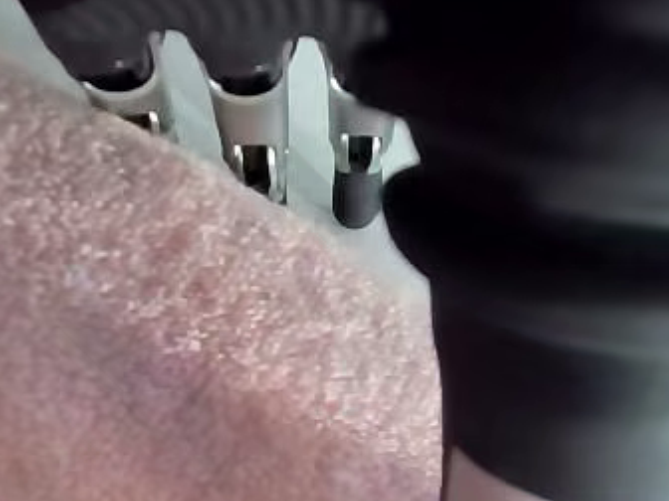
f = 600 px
Query: Give the depth of the spot at pixel (397, 243) relative to the camera. No need to be exact.
Result: 0.06 metres
Query: Depth of the spot at pixel (566, 366) from the viewer? No need to be exact.
Result: 0.05 metres
Query: Length of the straight line joining the spot at pixel (140, 104) and the spot at pixel (566, 366)? No need to be exact.
Result: 0.11 metres
